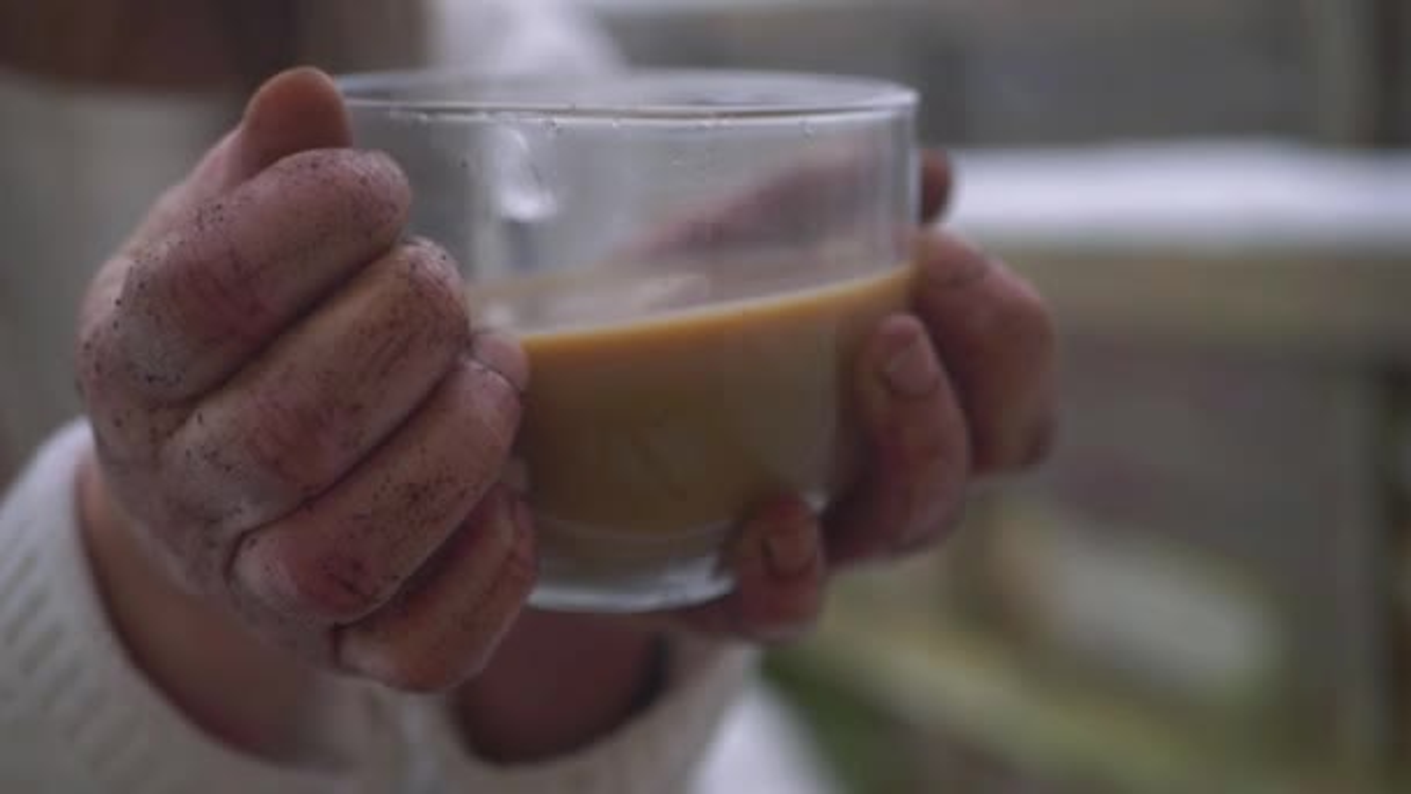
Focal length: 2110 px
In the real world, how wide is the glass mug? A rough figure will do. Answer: approx. 0.09 metres
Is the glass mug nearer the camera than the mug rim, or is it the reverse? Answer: the glass mug
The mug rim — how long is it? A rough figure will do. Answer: approx. 0.11 metres
